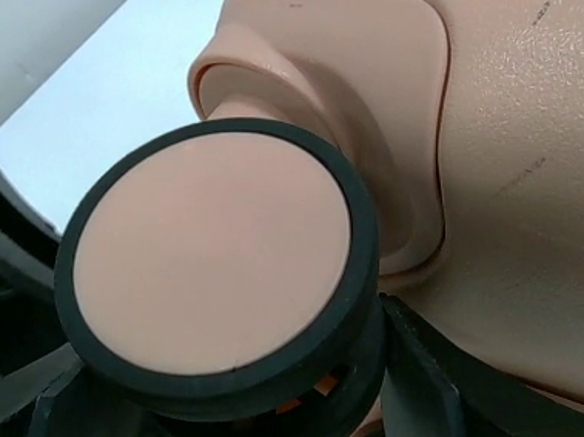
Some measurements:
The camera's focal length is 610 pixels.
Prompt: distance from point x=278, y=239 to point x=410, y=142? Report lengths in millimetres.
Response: 33 millimetres

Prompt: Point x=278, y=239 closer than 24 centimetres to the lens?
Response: yes

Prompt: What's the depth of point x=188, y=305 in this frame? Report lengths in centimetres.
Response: 9.3 centimetres

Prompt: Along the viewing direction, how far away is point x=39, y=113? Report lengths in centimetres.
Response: 58.8 centimetres

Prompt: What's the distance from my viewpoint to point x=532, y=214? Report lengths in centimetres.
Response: 10.5 centimetres

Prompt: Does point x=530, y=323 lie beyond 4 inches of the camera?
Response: yes

